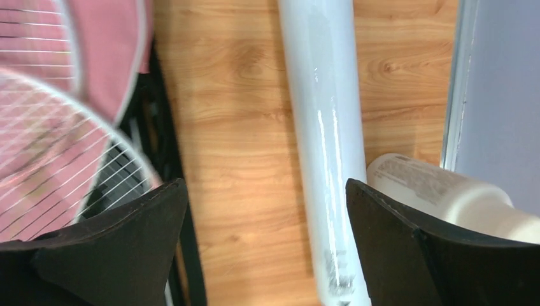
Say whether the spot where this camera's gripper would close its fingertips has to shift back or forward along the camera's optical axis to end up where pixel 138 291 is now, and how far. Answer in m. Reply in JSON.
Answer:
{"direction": "back", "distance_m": 0.057}

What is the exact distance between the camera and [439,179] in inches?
9.25

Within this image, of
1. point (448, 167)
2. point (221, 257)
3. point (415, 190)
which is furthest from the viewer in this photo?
point (448, 167)

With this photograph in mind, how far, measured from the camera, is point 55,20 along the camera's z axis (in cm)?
19.7

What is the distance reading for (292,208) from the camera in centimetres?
31.2

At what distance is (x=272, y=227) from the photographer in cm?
31.2

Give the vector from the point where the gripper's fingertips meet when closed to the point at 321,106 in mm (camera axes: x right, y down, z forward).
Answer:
(52, -56, 85)

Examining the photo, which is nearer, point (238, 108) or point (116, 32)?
point (116, 32)

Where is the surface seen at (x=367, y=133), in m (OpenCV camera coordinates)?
(0.115, -0.021, 0.313)

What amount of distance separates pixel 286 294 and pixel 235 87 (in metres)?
0.255

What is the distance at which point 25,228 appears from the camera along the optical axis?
0.224 metres

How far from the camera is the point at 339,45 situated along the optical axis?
0.222 m

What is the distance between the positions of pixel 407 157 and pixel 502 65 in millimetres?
178

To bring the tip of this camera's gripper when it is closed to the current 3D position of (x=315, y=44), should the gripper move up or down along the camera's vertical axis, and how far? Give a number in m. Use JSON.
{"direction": "up", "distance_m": 0.105}

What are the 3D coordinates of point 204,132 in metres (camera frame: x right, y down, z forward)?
(-0.063, -0.019, 0.274)

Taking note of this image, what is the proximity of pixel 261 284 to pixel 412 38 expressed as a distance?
0.331 m

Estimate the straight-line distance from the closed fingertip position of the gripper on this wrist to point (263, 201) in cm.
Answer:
15.9

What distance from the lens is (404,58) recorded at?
0.304 metres

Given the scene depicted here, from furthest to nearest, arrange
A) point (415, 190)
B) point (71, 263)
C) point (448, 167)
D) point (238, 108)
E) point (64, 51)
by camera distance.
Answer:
point (448, 167)
point (238, 108)
point (415, 190)
point (64, 51)
point (71, 263)

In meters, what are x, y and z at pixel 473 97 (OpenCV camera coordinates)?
(0.282, -0.074, 0.370)

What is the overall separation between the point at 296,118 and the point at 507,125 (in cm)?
27.7

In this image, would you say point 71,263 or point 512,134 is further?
point 512,134

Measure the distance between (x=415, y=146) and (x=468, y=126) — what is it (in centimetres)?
11.7

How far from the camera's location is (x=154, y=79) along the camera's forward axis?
233 millimetres

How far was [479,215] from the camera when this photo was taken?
0.199 m

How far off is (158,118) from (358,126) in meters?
0.178

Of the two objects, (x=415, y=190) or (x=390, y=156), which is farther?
(x=390, y=156)
